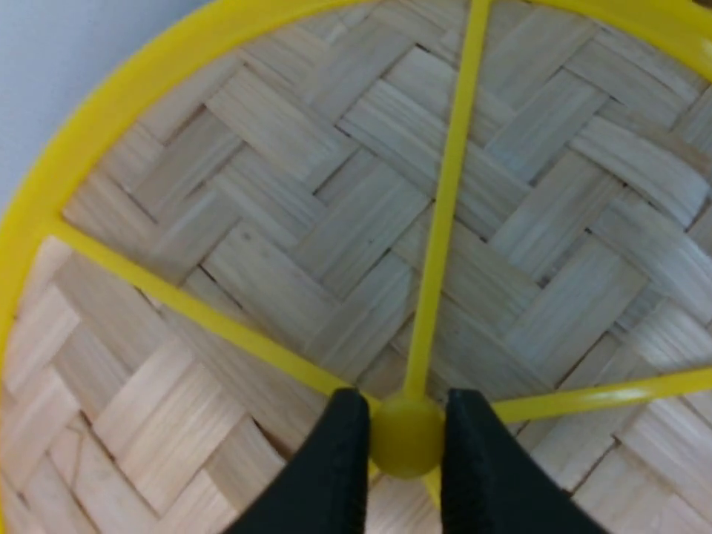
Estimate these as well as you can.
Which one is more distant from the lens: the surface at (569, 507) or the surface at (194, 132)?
the surface at (194, 132)
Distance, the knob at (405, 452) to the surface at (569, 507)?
~0.039 metres
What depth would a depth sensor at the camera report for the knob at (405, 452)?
~0.112 metres
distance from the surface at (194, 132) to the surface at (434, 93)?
~0.045 metres
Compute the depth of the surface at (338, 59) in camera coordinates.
~0.127 metres
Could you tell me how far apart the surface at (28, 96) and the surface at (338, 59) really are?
~0.145 metres
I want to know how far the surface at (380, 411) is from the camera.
~0.115 metres
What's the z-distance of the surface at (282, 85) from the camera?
~0.127 metres
